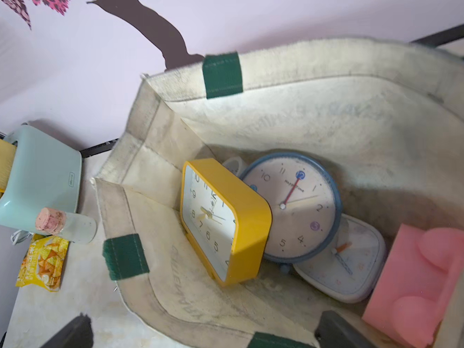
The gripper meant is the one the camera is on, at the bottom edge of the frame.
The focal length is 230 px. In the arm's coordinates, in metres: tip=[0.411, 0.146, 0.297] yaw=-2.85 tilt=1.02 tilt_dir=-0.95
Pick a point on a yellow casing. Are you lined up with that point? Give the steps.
Yellow casing: pixel (249, 208)
Where the gripper would land if it went straight down: (266, 326)
Error right in the image ~ -0.012 m
Error up in the image ~ 0.098 m
Image right, in the arm's axes = (cos(yaw), sin(yaw)) = (cos(-2.85), sin(-2.85)) = (-0.958, -0.287)
Image up, in the arm's axes = (-sin(yaw), cos(yaw)) = (0.287, -0.958)
Move = error right * image right + error up * image up = -0.012 * (-0.958, -0.287) + 0.098 * (0.287, -0.958) = (0.040, -0.090) m
New position = tip + move = (0.411, 0.146) + (0.040, -0.090) = (0.451, 0.056) m
Length of the move = sqrt(0.040**2 + (-0.090)**2) = 0.098 m
Lined up (within 0.02 m)? 0.098 >= 0.02, so no
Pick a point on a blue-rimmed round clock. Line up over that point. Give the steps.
Blue-rimmed round clock: pixel (287, 178)
Where the gripper would land if it went straight down: (266, 326)
Error right in the image ~ 0.021 m
Error up in the image ~ 0.152 m
Image right, in the arm's axes = (cos(yaw), sin(yaw)) = (cos(-2.85), sin(-2.85)) = (-0.958, -0.287)
Image up, in the arm's axes = (-sin(yaw), cos(yaw)) = (0.287, -0.958)
Move = error right * image right + error up * image up = 0.021 * (-0.958, -0.287) + 0.152 * (0.287, -0.958) = (0.024, -0.152) m
New position = tip + move = (0.411, 0.146) + (0.024, -0.152) = (0.435, -0.006) m
Length of the move = sqrt(0.024**2 + (-0.152)**2) = 0.154 m
Lined up before moving (within 0.02 m)? 0.154 >= 0.02, so no
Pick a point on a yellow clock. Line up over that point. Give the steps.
Yellow clock: pixel (226, 214)
Where the gripper would land if it went straight down: (266, 326)
Error right in the image ~ -0.039 m
Error up in the image ~ 0.098 m
Image right, in the arm's axes = (cos(yaw), sin(yaw)) = (cos(-2.85), sin(-2.85)) = (-0.958, -0.287)
Image up, in the arm's axes = (-sin(yaw), cos(yaw)) = (0.287, -0.958)
Move = error right * image right + error up * image up = -0.039 * (-0.958, -0.287) + 0.098 * (0.287, -0.958) = (0.065, -0.083) m
New position = tip + move = (0.411, 0.146) + (0.065, -0.083) = (0.476, 0.063) m
Length of the move = sqrt(0.065**2 + (-0.083)**2) = 0.105 m
Lined up before moving (within 0.02 m)? 0.105 >= 0.02, so no
